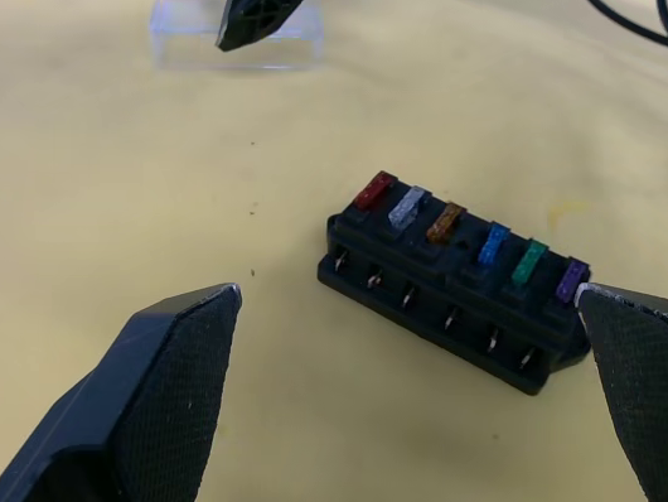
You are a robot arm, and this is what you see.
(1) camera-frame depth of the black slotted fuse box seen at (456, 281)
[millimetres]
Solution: 161
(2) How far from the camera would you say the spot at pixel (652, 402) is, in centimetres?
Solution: 7
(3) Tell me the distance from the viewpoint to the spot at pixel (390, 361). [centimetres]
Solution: 17
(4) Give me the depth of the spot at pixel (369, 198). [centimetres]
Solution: 18
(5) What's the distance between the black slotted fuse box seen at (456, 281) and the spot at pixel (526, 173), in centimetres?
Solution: 10
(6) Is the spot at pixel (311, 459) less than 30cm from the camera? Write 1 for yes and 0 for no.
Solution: 1
